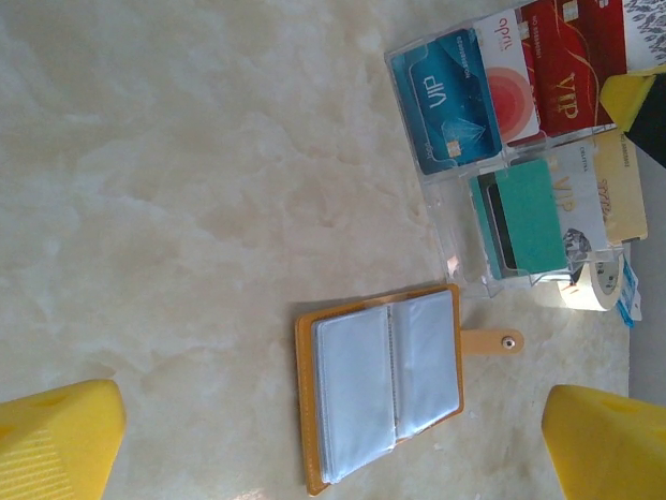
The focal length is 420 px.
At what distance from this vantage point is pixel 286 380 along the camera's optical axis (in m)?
0.24

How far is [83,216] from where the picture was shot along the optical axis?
17.5cm

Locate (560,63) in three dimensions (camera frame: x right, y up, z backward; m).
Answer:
(0.156, 0.127, -0.287)

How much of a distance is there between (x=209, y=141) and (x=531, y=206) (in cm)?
23.4

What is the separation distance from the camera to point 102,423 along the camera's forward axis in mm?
86

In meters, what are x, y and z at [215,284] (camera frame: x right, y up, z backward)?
(-0.060, -0.018, -0.213)

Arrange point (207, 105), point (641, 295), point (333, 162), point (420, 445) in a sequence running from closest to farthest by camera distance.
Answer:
point (207, 105)
point (333, 162)
point (420, 445)
point (641, 295)

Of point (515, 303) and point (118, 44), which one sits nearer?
point (118, 44)

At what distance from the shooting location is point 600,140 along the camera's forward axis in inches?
12.12

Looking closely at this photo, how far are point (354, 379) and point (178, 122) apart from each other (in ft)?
0.57

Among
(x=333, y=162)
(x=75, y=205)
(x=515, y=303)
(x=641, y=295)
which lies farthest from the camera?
(x=641, y=295)

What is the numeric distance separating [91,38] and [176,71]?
1.46 inches

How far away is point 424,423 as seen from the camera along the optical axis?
30.2 cm

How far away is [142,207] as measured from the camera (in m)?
0.19

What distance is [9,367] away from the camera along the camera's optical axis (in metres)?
0.16

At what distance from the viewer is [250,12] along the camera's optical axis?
0.23 meters

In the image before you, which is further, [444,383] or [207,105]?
[444,383]

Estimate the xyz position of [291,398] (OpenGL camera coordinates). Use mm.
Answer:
(-24, -85, -240)

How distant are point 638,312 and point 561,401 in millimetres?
711

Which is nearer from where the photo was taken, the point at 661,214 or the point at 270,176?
the point at 270,176

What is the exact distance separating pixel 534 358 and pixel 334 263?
11.49 inches

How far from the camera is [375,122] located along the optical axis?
0.961ft

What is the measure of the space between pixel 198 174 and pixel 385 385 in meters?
0.18
